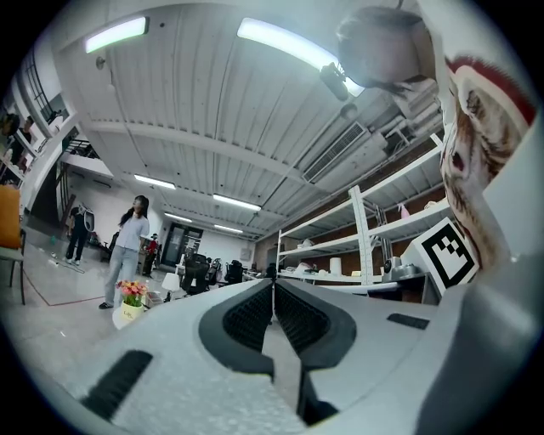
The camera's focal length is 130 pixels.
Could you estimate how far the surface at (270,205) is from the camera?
Around 404.1 cm.
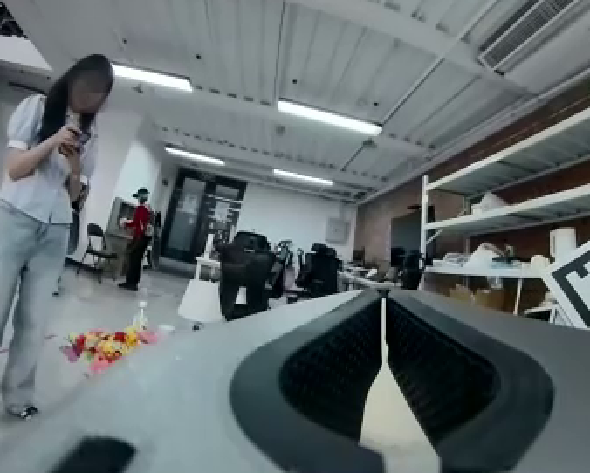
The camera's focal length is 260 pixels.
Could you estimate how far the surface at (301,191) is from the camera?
Around 621.5 cm.
